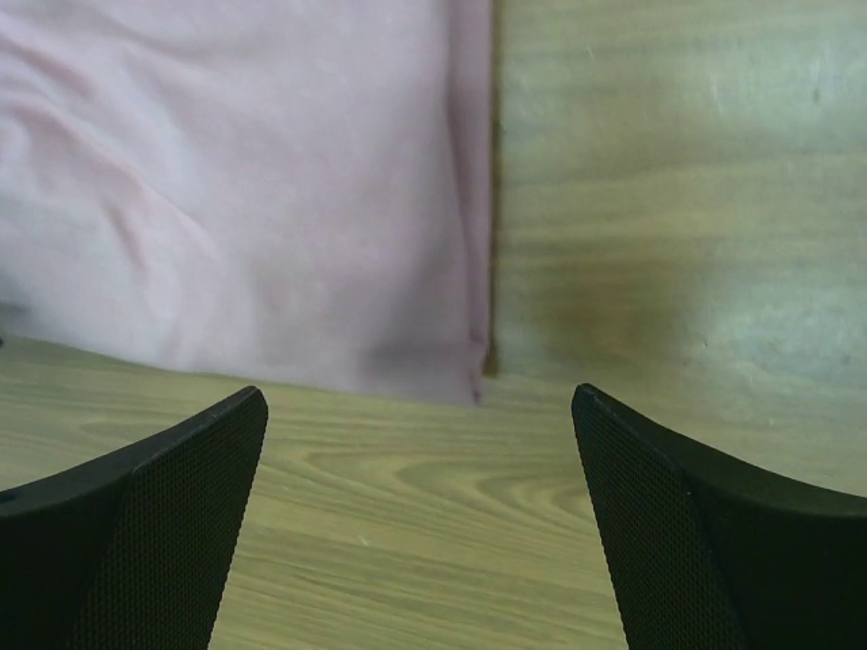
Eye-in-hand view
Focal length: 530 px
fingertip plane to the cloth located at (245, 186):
0.077 metres.
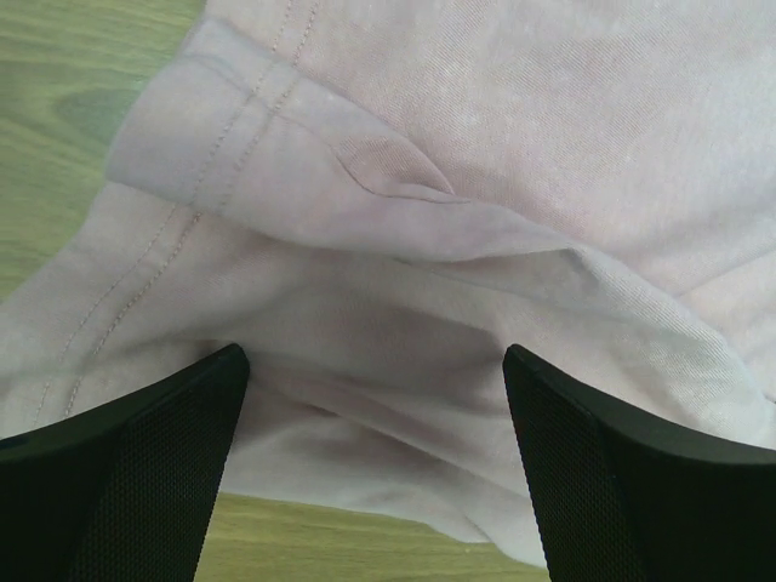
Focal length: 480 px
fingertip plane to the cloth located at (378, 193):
0.033 metres.
